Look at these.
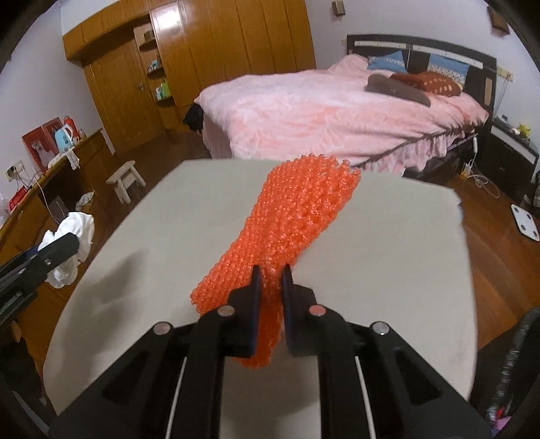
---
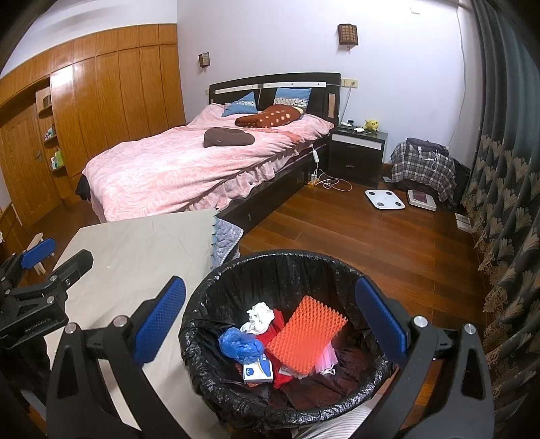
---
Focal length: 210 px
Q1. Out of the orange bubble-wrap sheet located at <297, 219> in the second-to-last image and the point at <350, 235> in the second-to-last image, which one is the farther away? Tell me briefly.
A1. Probably the point at <350, 235> in the second-to-last image.

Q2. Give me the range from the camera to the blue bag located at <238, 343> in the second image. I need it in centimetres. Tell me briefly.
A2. Roughly 30.5 cm from the viewpoint.

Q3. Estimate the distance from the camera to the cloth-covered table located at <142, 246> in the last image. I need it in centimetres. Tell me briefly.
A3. About 47.2 cm.

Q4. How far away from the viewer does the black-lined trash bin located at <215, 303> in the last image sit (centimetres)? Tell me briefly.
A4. 33.4 cm from the camera.

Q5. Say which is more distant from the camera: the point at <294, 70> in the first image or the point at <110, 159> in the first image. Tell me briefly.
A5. The point at <294, 70> in the first image, I'd say.

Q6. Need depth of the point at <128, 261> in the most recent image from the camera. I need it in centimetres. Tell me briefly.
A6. Depth: 42.5 cm.

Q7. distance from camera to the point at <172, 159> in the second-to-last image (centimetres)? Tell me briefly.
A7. I'd estimate 195.3 cm.

